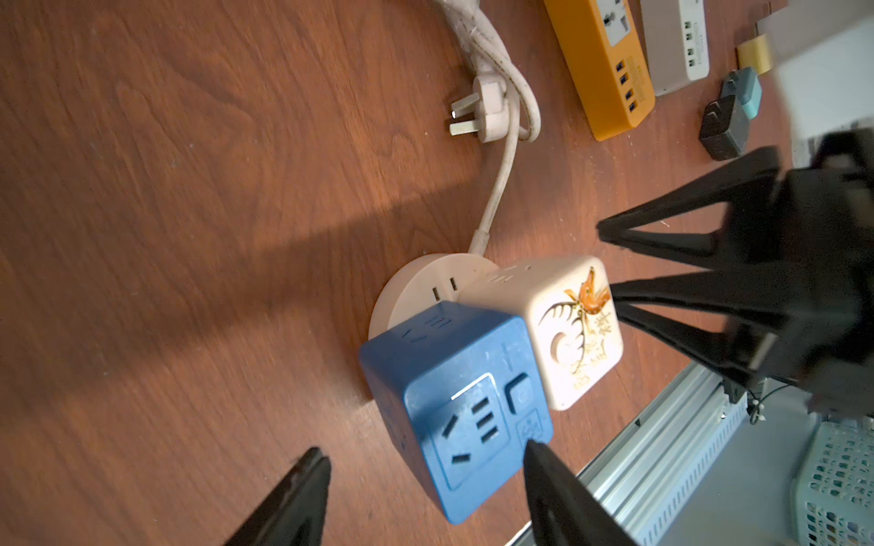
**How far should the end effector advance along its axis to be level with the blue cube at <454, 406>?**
16 millimetres

